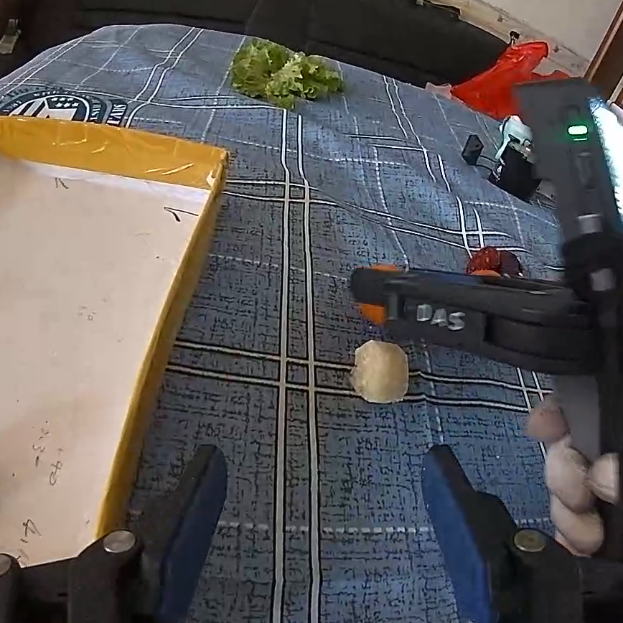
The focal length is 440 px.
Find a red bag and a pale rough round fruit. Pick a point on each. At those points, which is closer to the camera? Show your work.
Red bag: pixel (489, 93), depth: about 107.8 cm
Pale rough round fruit: pixel (381, 362), depth: about 20.6 cm
Depths: 20.6 < 107.8
Closer to the camera: pale rough round fruit
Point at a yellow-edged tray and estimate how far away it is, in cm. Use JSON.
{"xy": [13, 275], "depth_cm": 19.8}
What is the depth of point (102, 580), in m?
0.061
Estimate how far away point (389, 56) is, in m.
1.268
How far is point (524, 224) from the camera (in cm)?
39.9
